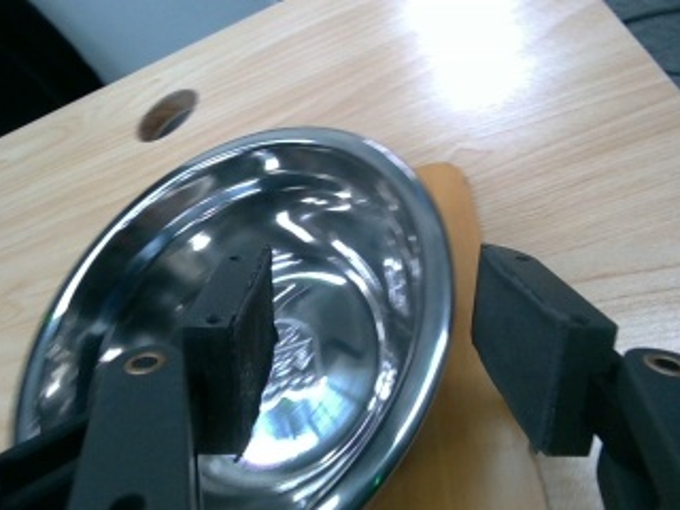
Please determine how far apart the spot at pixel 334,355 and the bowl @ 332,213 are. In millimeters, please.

Approximately 50 mm

